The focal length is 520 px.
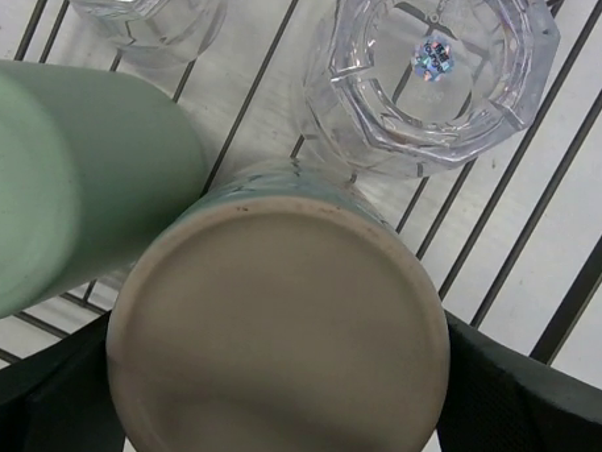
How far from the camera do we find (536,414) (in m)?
0.079

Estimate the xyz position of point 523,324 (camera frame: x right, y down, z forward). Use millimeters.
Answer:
(121, 54, 283)

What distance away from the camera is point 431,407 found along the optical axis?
0.112 meters

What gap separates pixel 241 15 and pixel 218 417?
0.204 meters

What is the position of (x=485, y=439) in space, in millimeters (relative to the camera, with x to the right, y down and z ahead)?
(36, 41, 99)

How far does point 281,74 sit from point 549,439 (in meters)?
0.217

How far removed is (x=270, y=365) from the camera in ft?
0.362

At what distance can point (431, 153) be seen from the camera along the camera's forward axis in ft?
0.529

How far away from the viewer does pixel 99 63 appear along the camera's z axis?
9.99 inches

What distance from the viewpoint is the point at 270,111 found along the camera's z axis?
26.1 cm

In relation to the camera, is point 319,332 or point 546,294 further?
point 546,294

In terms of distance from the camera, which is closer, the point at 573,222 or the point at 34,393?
the point at 34,393

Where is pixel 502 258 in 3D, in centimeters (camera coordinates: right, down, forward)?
(10.7, 1.8, 27.7)

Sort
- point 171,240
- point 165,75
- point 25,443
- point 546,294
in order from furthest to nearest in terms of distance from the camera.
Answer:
point 546,294
point 165,75
point 171,240
point 25,443

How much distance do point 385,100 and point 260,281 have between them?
7.6 centimetres

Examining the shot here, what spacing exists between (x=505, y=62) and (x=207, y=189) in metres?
0.156

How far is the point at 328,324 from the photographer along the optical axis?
0.110 meters

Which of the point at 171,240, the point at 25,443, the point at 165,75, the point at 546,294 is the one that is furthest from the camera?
the point at 546,294

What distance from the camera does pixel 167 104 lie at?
8.99 inches

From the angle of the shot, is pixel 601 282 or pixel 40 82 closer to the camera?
pixel 40 82

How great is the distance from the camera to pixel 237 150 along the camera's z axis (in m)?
0.263

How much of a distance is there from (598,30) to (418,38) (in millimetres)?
165

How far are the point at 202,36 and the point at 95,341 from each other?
0.524ft
